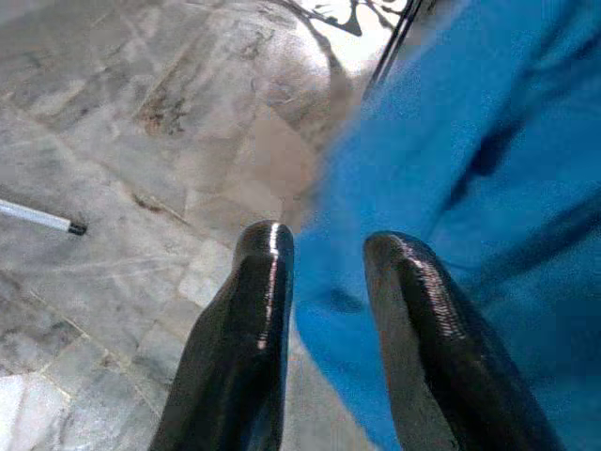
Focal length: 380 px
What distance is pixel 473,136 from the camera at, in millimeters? Roughly 111 mm.
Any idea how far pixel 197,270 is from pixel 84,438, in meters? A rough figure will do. Roughly 0.34 m.
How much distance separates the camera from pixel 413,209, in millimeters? Roughly 124 mm.
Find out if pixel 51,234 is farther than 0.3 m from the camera Yes.
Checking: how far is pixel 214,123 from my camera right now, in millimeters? Roughly 1048 mm.
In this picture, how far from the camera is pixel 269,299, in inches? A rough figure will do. Roughly 3 in.
